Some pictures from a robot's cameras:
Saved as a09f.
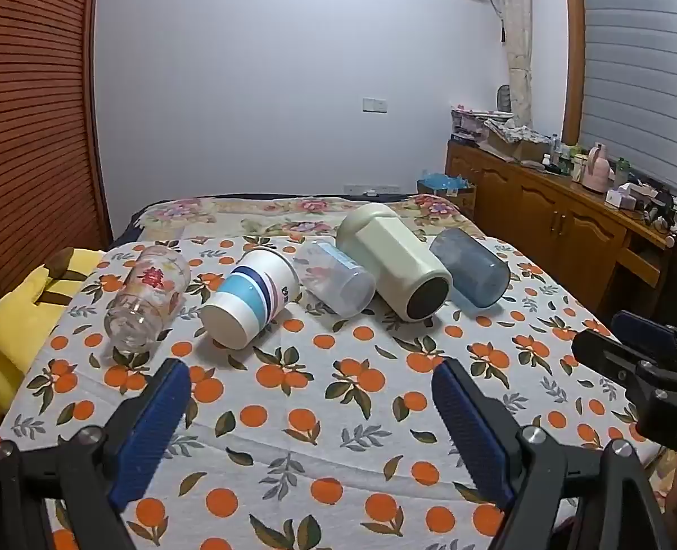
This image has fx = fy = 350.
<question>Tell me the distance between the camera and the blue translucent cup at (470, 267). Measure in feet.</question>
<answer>Looks like 1.3 feet.</answer>
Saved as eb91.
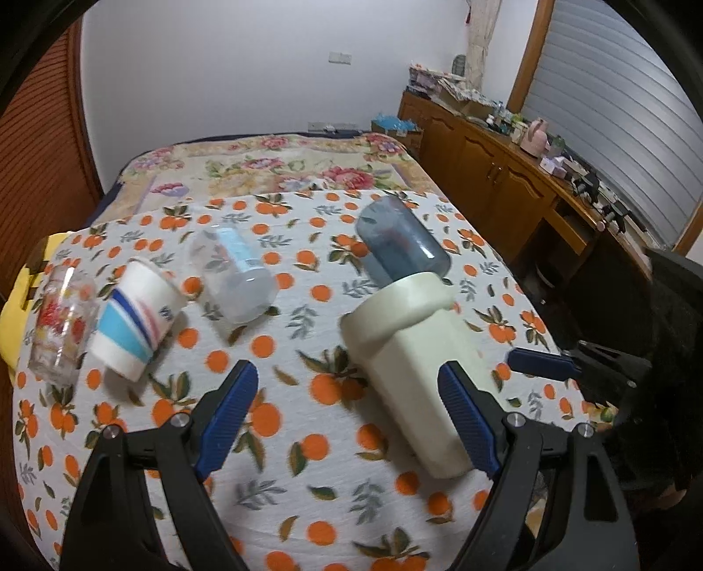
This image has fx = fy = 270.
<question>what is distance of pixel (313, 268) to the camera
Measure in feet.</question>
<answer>It's 0.9 feet away.</answer>
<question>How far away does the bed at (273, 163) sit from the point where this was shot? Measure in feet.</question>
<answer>I'd estimate 3.2 feet.</answer>
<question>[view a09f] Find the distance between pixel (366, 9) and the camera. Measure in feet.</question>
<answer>The camera is 5.8 feet from pixel (366, 9).</answer>
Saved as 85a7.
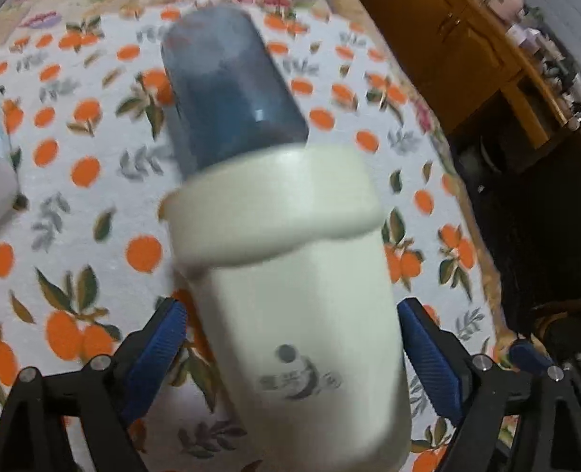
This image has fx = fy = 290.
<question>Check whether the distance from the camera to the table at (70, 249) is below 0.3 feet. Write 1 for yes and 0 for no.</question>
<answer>0</answer>
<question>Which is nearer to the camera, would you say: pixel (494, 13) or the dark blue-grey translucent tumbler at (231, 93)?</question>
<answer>It looks like the dark blue-grey translucent tumbler at (231, 93) is nearer.</answer>
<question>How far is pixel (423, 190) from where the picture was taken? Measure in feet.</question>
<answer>That's 0.7 feet.</answer>
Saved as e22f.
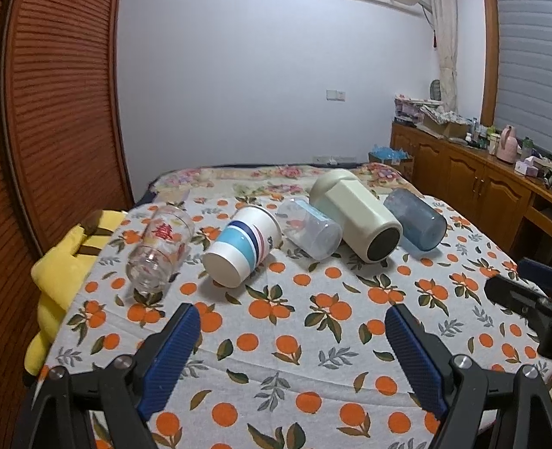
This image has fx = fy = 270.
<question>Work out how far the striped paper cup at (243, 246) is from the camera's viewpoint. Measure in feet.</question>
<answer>Estimated at 0.9 feet.</answer>
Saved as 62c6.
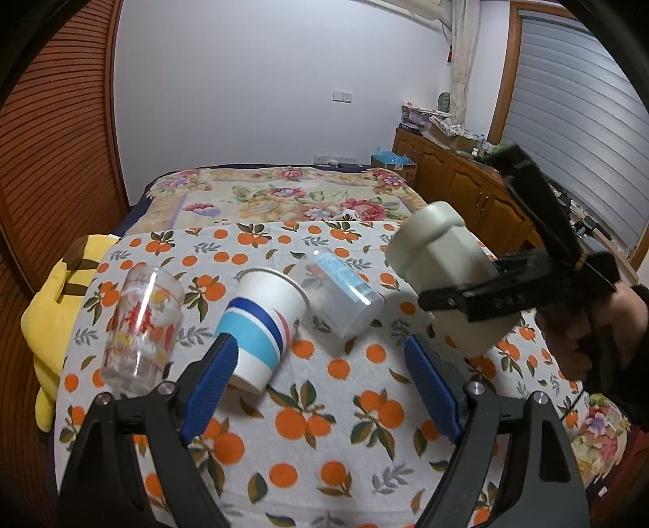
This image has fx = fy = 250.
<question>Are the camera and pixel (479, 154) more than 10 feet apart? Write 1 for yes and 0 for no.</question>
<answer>0</answer>
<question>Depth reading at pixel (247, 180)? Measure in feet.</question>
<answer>3.7 feet.</answer>
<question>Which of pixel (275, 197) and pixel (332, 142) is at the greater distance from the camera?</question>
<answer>The more distant is pixel (332, 142).</answer>
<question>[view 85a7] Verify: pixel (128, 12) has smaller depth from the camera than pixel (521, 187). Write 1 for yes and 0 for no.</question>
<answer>1</answer>
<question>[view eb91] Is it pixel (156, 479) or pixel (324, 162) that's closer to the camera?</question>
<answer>Pixel (156, 479), I think.</answer>
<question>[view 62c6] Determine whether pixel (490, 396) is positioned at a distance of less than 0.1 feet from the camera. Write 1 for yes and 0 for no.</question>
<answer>0</answer>
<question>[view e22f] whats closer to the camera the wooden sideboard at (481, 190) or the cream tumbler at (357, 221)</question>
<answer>The cream tumbler is the nearer one.</answer>
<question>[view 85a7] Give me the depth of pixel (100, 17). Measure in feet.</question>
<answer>Looks like 0.6 feet.</answer>
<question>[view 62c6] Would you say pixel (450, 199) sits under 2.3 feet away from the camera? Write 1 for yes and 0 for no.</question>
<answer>0</answer>
